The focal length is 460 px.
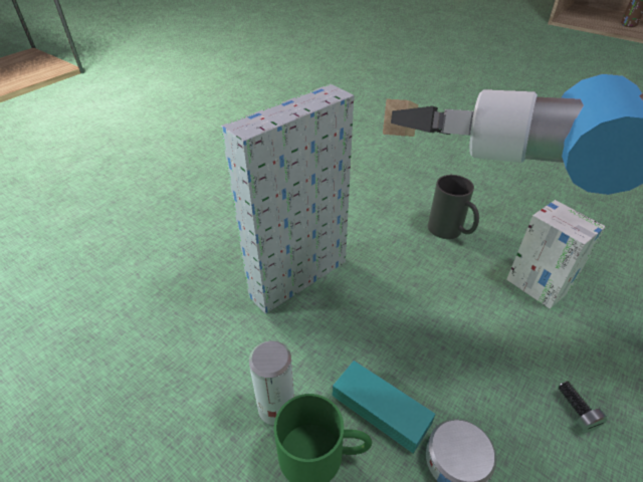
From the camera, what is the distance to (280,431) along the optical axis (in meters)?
0.595

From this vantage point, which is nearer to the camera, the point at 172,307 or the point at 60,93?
the point at 172,307

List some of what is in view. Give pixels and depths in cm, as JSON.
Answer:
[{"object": "can", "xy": [460, 453], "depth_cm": 58.2}, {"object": "mug", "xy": [452, 207], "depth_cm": 87.2}, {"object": "box", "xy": [291, 191], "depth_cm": 66.7}]

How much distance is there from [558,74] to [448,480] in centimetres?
141.2

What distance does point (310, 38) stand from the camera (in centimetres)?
175.6

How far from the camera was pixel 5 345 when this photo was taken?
74.1 cm

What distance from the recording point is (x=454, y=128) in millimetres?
500

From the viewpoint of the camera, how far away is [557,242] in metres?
0.727

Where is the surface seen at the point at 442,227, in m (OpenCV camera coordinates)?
(0.240, -0.027, 0.910)

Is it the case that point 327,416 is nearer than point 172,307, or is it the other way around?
point 327,416

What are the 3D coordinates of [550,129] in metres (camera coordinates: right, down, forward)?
(0.229, -0.112, 0.460)

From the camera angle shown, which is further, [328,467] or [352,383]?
[352,383]

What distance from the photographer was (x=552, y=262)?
0.751 meters

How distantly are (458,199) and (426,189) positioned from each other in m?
0.198

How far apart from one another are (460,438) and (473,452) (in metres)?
0.022

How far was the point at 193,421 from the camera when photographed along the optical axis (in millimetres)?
649

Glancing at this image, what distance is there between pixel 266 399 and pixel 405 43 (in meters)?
1.518

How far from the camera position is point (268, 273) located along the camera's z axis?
0.733 m
